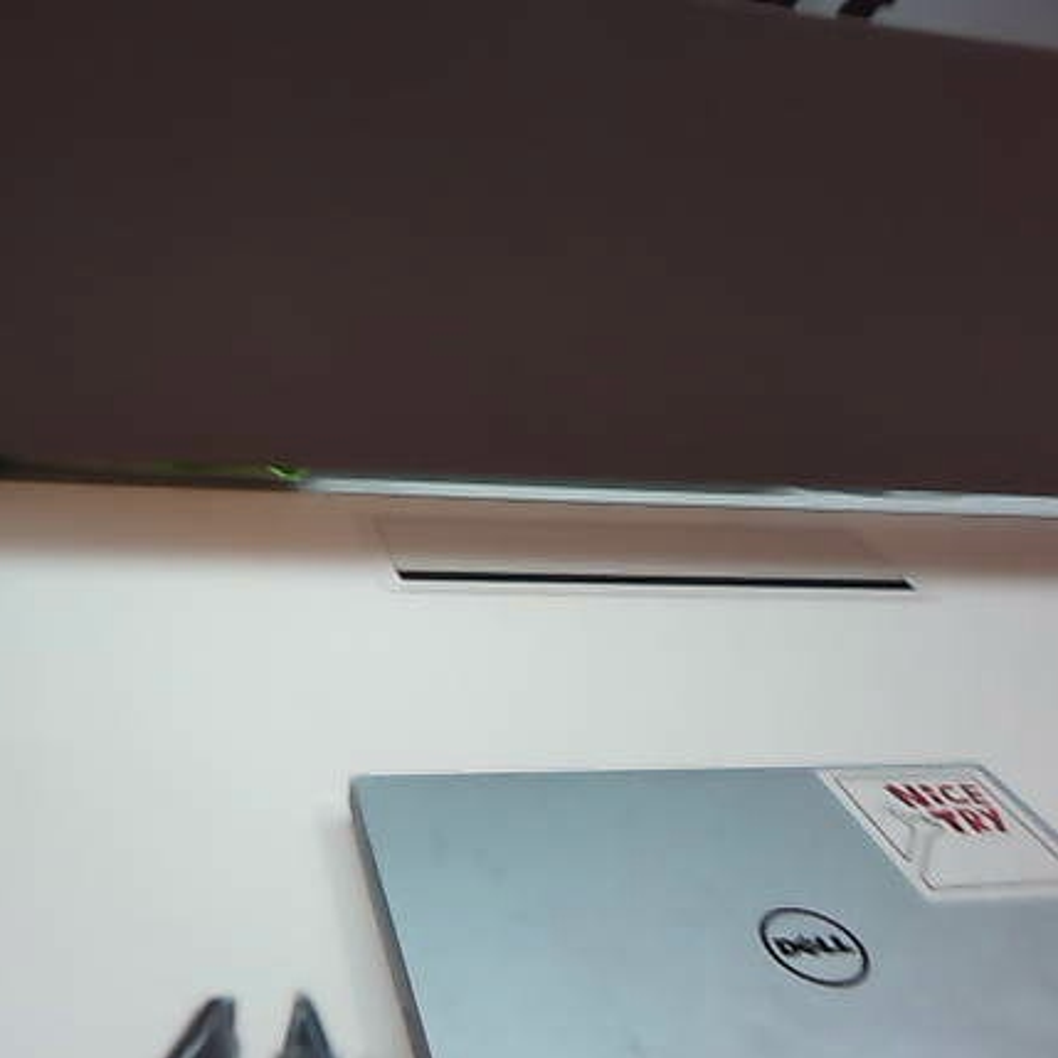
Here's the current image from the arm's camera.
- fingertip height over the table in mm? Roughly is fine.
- I'd estimate 243 millimetres.
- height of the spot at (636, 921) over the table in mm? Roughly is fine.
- It's 20 millimetres up.
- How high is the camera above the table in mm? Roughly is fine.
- The camera is at 320 millimetres.
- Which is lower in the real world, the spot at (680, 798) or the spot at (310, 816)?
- It's the spot at (310, 816).
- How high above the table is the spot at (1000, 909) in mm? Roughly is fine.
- Its height is 21 millimetres.
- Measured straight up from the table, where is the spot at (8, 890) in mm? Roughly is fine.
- Its height is 0 millimetres.
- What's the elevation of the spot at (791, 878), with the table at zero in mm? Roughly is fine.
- Its height is 21 millimetres.
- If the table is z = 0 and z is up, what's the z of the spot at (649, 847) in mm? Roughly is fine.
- It's 20 millimetres up.
